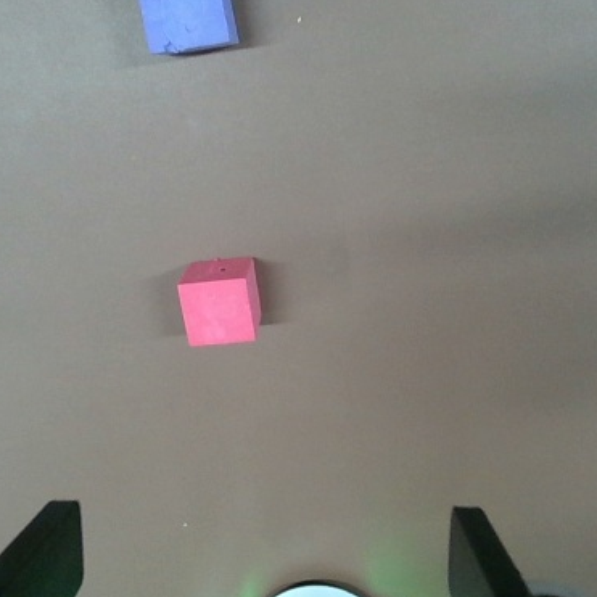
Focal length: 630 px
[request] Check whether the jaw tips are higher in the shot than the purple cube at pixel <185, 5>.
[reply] no
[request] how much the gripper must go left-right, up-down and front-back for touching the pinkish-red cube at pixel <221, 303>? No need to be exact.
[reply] left: 63 millimetres / up: 32 millimetres / forward: 376 millimetres
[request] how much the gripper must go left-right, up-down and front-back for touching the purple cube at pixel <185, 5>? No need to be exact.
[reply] left: 78 millimetres / up: 255 millimetres / forward: 311 millimetres
